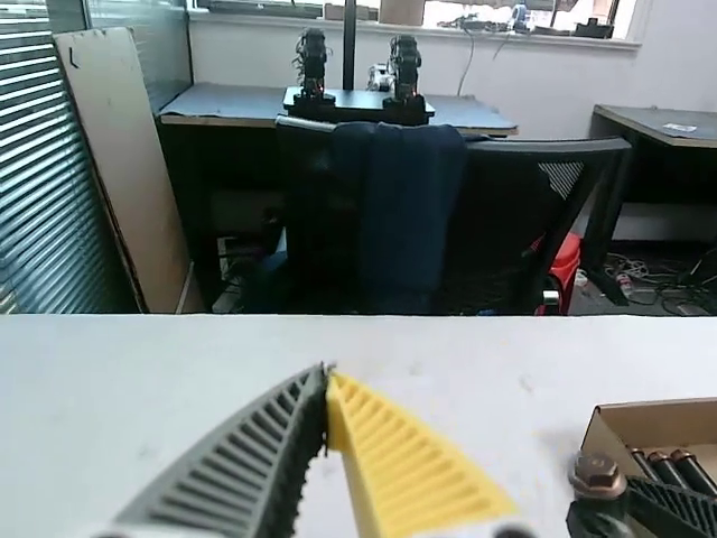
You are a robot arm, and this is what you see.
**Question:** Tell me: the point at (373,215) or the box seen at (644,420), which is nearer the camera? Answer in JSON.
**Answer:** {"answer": "box seen at (644,420)"}

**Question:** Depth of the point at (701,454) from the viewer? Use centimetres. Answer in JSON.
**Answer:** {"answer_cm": 42.6}

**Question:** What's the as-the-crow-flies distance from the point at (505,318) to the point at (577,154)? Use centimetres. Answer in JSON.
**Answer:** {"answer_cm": 22.9}

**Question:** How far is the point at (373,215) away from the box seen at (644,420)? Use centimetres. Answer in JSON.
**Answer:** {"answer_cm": 33.6}

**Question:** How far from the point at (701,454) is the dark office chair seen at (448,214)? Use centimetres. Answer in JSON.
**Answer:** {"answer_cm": 33.8}

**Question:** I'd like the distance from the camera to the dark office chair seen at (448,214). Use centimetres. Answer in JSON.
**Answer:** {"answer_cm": 60.3}

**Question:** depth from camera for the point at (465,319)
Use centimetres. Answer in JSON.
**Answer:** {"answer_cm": 59.0}

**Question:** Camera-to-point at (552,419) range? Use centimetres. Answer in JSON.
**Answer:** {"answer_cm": 45.5}

